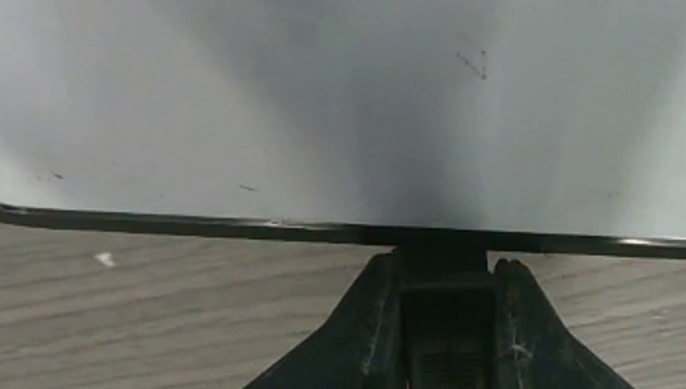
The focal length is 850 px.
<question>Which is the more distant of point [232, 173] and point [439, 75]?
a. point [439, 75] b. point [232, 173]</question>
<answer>b</answer>
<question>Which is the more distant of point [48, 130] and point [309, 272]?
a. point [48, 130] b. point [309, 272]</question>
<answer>b</answer>
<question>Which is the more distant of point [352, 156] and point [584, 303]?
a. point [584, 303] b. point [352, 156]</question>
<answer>a</answer>
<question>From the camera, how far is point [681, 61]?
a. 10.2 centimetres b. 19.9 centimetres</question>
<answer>a</answer>
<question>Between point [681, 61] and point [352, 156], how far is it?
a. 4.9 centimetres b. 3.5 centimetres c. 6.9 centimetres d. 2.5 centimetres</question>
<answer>a</answer>
